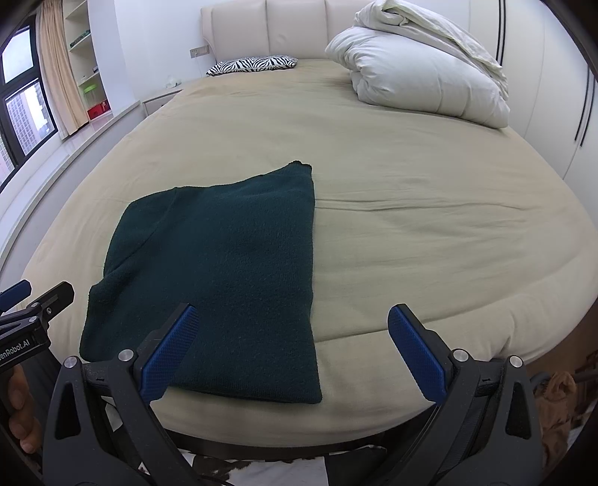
Depth order question: does pixel (268,342) come after pixel (160,224) going away from the camera? True or false? false
Please compute the straight-line distance between pixel (262,231) and pixel (246,68). approximately 137.7 cm
Find the real distance, not the image one, between pixel (268,342) and pixel (346,139). approximately 36.4 cm
